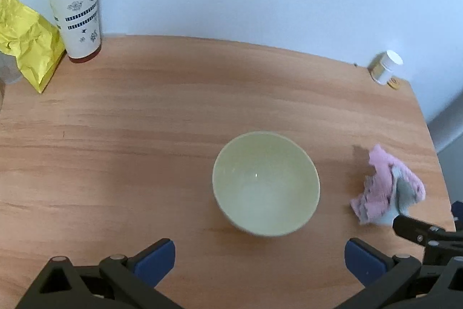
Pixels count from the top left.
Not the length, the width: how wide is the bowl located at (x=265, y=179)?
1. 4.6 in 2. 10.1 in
1
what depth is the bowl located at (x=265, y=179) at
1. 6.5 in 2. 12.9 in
2
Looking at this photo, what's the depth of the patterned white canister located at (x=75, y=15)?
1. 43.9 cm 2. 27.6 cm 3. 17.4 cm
2
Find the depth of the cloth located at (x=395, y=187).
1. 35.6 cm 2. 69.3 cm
1
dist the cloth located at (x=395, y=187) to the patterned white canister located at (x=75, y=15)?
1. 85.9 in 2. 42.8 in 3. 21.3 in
3
